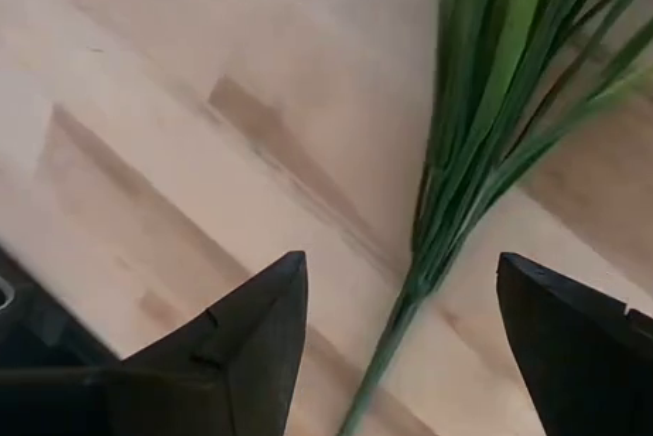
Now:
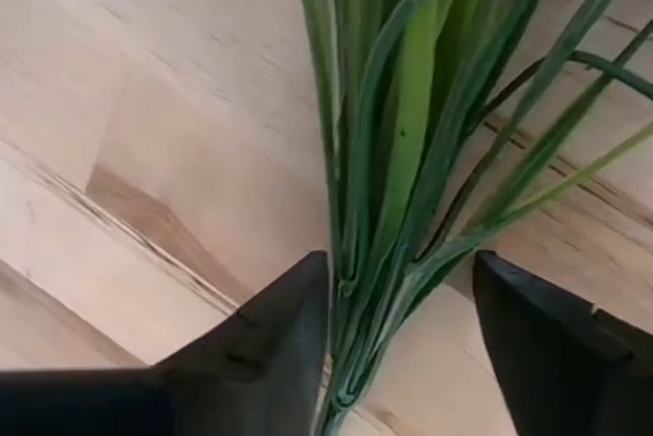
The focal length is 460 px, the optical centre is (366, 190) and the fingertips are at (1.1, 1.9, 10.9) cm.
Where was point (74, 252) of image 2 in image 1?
[191, 156]
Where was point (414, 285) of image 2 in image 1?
[493, 183]
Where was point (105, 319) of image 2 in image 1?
[211, 218]
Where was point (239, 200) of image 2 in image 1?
[347, 110]
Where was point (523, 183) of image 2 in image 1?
[603, 88]
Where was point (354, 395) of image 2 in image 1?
[430, 284]
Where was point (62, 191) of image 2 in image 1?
[188, 101]
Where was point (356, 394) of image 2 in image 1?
[433, 283]
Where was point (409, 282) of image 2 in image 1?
[490, 178]
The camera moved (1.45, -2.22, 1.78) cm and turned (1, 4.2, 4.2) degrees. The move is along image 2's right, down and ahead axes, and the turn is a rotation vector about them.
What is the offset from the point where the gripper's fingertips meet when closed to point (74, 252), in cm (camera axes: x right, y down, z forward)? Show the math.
Same point in image 1: (191, 156)
Lens distortion: small
With the camera's turn undone = (191, 156) rotated by (-1, -4.2, -4.2) degrees = (150, 178)
Parallax in x = 150 − 74 = 76 px
Pixels from centre = 150 − 366 = -216 px
Depth = (focal length × move right − pixels from centre × move ahead) / parallax = (460 × 1.45 − (-216) × 1.78) / 76 = (667 − (-384.48)) / 76 = 1051.48 / 76 = 13.8 cm
Right of the camera = (x − centre x) × depth / focal length = (74 − 366) × 13.8 / 460 = -8.8 cm
Down from the camera = (y − centre y) × depth / focal length = (252 − 190) × 13.8 / 460 = 1.9 cm
Offset = (right, down, depth) − fingertips = (-8.8, 1.9, 13.8) − (1.1, 1.9, 10.9) = (-9.9, 0.0, 2.9) cm
Is that point where the fingertips would close? no
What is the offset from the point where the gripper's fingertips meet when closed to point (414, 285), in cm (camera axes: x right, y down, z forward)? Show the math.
Same point in image 1: (493, 183)
Lens distortion: small
With the camera's turn undone = (493, 183) rotated by (-1, -4.2, -4.2) degrees = (457, 183)
Parallax in y = 183 − 285 = -102 px
Pixels from centre = 183 − 190 = -7 px
Depth = (focal length × move down − pixels from centre × move ahead) / parallax = (460 × (-2.22) − (-7) × 1.78) / (-102) = (-1021.2 − (-12.46)) / (-102) = -1008.74 / (-102) = 9.9 cm
Right of the camera = (x − centre x) × depth / focal length = (414 − 366) × 9.9 / 460 = 1.0 cm
Down from the camera = (y − centre y) × depth / focal length = (285 − 190) × 9.9 / 460 = 2.0 cm
Offset = (right, down, depth) − fingertips = (1.0, 2.0, 9.9) − (1.1, 1.9, 10.9) = (-0.1, 0.1, -1.0) cm
Is that point where the fingertips would close? yes
